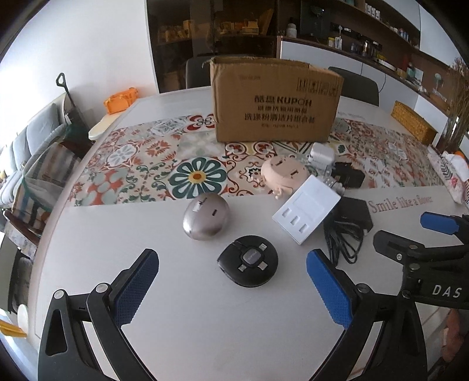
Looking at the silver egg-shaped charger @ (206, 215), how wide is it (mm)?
In reality, the silver egg-shaped charger @ (206, 215) is 59 mm wide.
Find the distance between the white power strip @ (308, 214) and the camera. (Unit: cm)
Seen from the camera, the white power strip @ (308, 214) lies at a depth of 19.3 cm.
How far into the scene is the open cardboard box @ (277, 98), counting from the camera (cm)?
The camera is separated from the open cardboard box @ (277, 98) by 26.4 cm.
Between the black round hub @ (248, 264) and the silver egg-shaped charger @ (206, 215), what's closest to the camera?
In the comparison between the black round hub @ (248, 264) and the silver egg-shaped charger @ (206, 215), the closer to the camera is the black round hub.
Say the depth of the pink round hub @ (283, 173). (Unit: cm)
Along the camera's viewing axis, the pink round hub @ (283, 173) is 22.4 cm out.
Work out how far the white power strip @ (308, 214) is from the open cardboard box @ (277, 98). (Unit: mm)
The actual distance between the white power strip @ (308, 214) and the open cardboard box @ (277, 98) is close to 201 mm.
